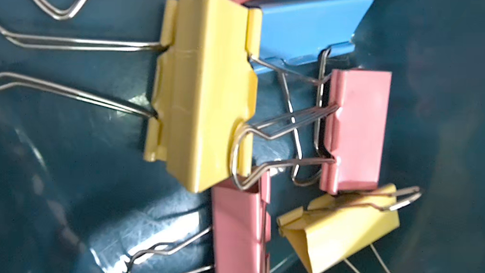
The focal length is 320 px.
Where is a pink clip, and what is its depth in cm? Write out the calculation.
Pixel: (238, 240)
Edge pixels: (213, 250), (265, 248)
Span in pixels = √((265 - 213)² + (250 - 248)²) = 52 px
Physical span ≈ 2.0 cm
Distance from the camera = focal length × physical span / span in pixels = 320 × 2.0 / 52 = 12.3 cm
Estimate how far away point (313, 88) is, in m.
0.14
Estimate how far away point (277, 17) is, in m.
0.11
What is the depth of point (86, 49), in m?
0.10
